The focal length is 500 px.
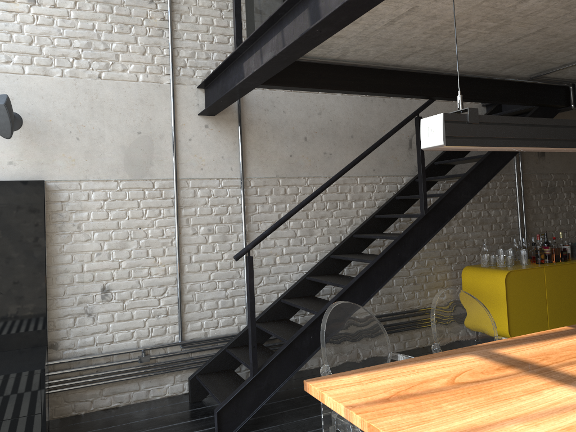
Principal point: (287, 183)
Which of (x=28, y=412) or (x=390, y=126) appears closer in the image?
(x=28, y=412)

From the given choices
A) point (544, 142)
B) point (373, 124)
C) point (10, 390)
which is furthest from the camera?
point (373, 124)

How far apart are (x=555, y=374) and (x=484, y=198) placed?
373 centimetres

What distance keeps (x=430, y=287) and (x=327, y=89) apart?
2.59 m

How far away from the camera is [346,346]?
2.43 metres

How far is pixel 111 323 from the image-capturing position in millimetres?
3791

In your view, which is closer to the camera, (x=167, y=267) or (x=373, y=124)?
(x=167, y=267)

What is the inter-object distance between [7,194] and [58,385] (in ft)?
4.63

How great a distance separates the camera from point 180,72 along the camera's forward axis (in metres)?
4.15

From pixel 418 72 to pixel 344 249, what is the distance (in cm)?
163

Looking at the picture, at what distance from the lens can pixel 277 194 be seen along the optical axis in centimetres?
443

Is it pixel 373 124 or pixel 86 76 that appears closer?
pixel 86 76

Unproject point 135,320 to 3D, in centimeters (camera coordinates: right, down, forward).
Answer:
(-119, 106, 387)

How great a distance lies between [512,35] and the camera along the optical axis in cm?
319

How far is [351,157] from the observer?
15.7 ft

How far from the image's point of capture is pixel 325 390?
1.89 m

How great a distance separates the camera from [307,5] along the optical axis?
2465 millimetres

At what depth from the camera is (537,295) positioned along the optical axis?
4783mm

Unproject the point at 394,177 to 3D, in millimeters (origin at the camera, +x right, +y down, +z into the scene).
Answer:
(1060, -62, 4974)

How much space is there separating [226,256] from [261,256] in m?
0.32

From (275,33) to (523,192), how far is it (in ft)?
13.3

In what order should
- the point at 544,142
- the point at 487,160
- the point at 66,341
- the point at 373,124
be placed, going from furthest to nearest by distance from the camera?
the point at 373,124
the point at 487,160
the point at 66,341
the point at 544,142

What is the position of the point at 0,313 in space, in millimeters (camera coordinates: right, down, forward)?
(-1967, 890, 3409)
